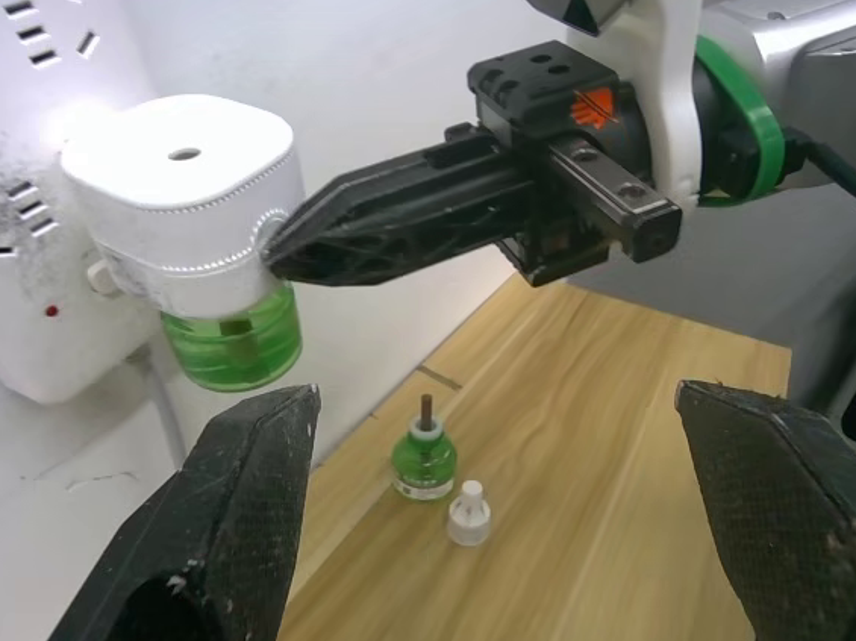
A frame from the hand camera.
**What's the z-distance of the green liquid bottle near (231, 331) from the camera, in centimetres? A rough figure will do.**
approximately 18 centimetres

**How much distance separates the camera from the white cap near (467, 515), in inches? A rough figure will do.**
approximately 15 inches

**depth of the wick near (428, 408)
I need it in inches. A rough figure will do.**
approximately 15 inches

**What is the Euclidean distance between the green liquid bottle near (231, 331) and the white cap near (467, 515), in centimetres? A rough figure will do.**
approximately 23 centimetres

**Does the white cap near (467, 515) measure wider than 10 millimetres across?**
yes

